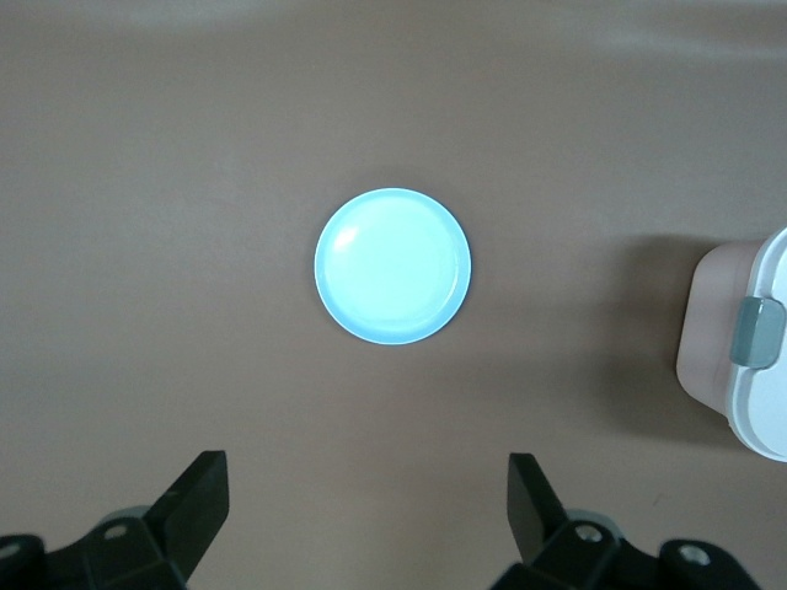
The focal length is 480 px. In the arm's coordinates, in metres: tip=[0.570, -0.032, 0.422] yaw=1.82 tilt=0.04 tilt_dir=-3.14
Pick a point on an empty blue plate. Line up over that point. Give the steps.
Empty blue plate: at (391, 266)
Going straight down, the gripper lands at: (386, 334)
Error right in the picture ≈ 0.007 m
Error up in the picture ≈ 0.082 m
Picture right, in the arm's axes = (cos(yaw), sin(yaw)) = (cos(1.82), sin(1.82)) = (-0.247, 0.969)
Picture up, in the arm's axes = (-sin(yaw), cos(yaw)) = (-0.969, -0.247)
Move = error right · picture right + error up · picture up = 0.007 · (-0.247, 0.969) + 0.082 · (-0.969, -0.247) = (-0.081, -0.013) m
Target = tip + move = (0.570, -0.032) + (-0.081, -0.013) = (0.489, -0.045) m
Length of the move = √((-0.081)² + (-0.013)²) = 0.082 m
Lined up before the move (within 0.02 m)? 0.082 ≥ 0.02, so no
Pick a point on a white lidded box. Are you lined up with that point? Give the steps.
White lidded box: at (753, 370)
Going straight down, the gripper lands at: (386, 334)
Error right in the picture ≈ 0.343 m
Error up in the picture ≈ -0.023 m
Picture right, in the arm's axes = (cos(yaw), sin(yaw)) = (cos(1.82), sin(1.82)) = (-0.247, 0.969)
Picture up, in the arm's axes = (-sin(yaw), cos(yaw)) = (-0.969, -0.247)
Move = error right · picture right + error up · picture up = 0.343 · (-0.247, 0.969) + (-0.023) · (-0.969, -0.247) = (-0.062, 0.338) m
Target = tip + move = (0.570, -0.032) + (-0.062, 0.338) = (0.508, 0.306) m
Length of the move = √((-0.062)² + 0.338²) = 0.344 m
Lined up (within 0.02 m)? 0.344 ≥ 0.02, so no
